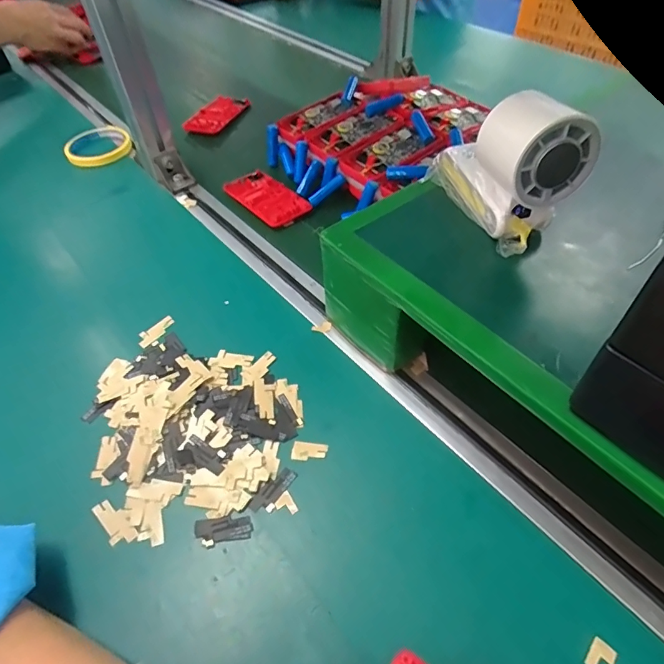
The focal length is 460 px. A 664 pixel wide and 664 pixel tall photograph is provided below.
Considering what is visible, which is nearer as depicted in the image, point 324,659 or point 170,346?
point 324,659

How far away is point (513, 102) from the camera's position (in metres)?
0.312

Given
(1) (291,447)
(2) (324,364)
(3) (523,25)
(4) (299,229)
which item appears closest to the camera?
(1) (291,447)

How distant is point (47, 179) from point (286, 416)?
0.616 meters

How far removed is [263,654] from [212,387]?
20.0 cm

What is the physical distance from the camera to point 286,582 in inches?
12.01

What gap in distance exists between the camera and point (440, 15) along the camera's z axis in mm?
1084

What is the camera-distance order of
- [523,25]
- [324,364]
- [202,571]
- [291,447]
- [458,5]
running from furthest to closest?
[523,25], [458,5], [324,364], [291,447], [202,571]

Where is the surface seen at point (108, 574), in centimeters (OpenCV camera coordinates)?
(-15.2, 16.6, 31.1)

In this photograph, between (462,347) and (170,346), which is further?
(170,346)

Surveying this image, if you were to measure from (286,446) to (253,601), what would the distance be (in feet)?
0.357

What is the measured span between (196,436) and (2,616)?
157 mm

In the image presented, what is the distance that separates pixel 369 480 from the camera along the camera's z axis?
1.125 feet

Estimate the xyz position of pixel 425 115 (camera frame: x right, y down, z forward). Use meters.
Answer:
(0.122, -0.283, 0.593)

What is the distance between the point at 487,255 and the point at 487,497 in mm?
184

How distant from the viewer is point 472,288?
14.18 inches

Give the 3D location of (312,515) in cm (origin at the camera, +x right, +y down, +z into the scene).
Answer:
(-1.4, 13.4, 33.3)

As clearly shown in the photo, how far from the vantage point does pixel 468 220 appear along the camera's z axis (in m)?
0.370

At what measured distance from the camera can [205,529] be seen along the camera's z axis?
327mm

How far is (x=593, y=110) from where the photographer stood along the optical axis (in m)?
0.499

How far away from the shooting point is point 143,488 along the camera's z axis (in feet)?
1.137

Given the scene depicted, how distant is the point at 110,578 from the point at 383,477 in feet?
0.659

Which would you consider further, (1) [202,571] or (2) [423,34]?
(2) [423,34]
